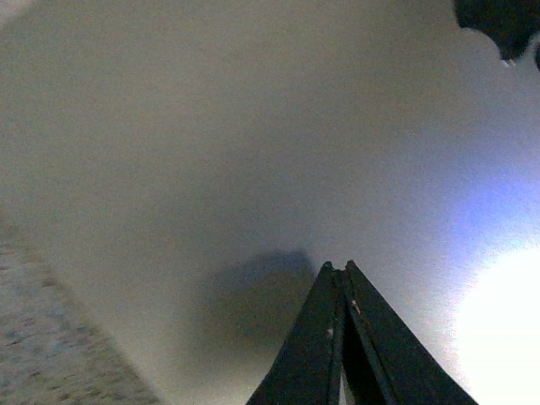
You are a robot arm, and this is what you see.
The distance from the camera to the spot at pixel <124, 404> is 12 centimetres.
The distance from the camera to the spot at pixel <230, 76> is 13 centimetres.
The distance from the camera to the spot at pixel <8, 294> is 14 centimetres.
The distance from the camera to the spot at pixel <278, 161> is 12 centimetres.
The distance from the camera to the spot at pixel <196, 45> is 14 centimetres.
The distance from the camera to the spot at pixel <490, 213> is 11 centimetres.
